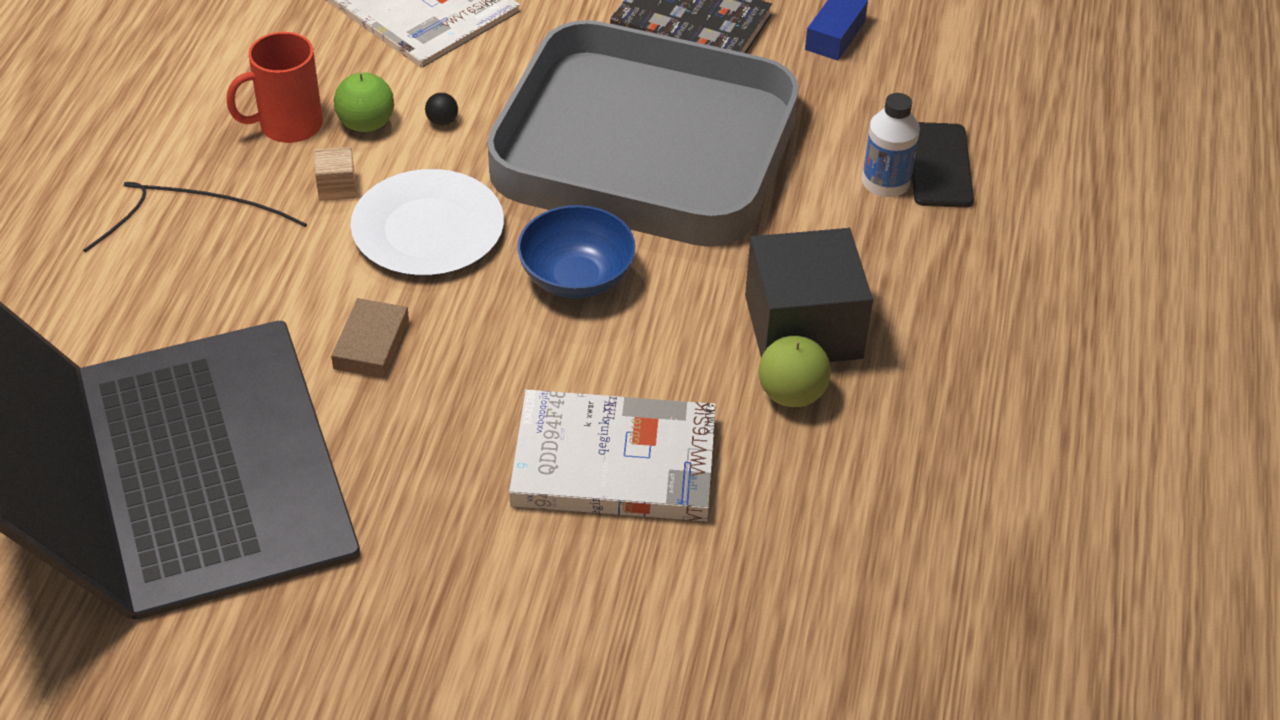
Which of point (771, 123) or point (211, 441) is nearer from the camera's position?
point (211, 441)

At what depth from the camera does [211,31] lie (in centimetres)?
233.5

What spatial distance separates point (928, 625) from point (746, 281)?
45.7 centimetres

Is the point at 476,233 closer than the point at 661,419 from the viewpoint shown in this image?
No

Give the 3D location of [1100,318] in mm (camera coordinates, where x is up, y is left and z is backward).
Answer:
(45, -503, -2035)

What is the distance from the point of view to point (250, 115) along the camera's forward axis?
2.186 meters

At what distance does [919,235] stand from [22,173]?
40.70 inches

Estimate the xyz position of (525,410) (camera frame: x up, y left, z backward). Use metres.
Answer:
(-0.051, 0.117, -1.899)

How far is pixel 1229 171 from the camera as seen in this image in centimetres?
220.1

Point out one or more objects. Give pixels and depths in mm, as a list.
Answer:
- phone (942, 166): 2183 mm
- book (698, 20): 2341 mm

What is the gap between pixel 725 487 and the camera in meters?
1.867

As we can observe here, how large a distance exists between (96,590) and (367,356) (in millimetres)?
391

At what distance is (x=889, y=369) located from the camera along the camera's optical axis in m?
1.978

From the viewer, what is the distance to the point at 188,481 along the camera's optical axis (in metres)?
1.841

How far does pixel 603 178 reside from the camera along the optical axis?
216.4cm

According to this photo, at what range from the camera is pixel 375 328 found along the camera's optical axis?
1972 millimetres

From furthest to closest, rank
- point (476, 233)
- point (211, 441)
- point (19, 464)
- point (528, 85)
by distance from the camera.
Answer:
point (528, 85) → point (476, 233) → point (211, 441) → point (19, 464)

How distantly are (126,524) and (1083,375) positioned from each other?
994mm
